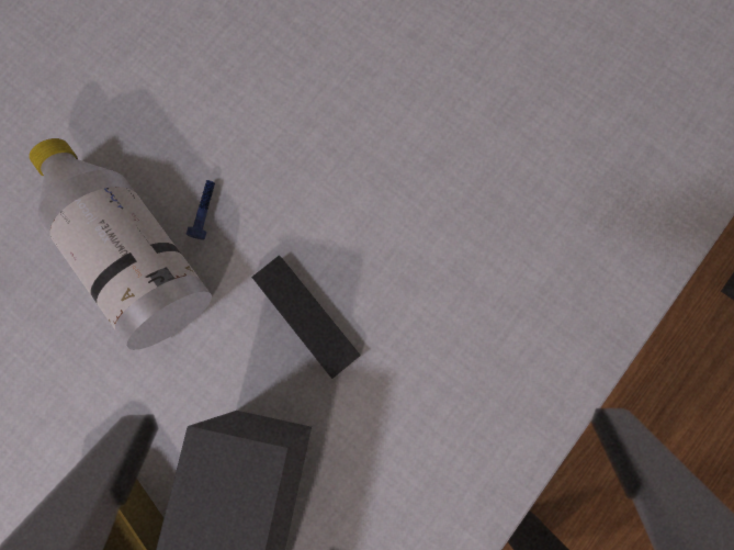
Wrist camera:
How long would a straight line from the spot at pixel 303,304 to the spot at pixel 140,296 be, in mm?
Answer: 116 mm
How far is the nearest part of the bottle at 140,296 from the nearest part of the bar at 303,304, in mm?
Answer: 33 mm
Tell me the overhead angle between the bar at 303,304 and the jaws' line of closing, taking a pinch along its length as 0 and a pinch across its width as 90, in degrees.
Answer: 52°
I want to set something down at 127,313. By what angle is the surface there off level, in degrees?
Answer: 20°
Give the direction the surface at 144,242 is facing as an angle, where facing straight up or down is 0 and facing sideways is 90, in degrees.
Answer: 44°
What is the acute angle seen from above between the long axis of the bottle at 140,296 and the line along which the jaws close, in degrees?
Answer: 53°
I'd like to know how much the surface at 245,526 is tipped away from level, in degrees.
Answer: 0°
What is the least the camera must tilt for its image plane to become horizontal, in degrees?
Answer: 10°
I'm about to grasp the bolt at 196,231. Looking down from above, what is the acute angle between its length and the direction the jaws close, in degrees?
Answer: 77°
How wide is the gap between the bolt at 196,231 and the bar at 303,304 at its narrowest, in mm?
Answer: 52 mm
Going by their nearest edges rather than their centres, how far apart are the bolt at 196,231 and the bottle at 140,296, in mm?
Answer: 15 mm
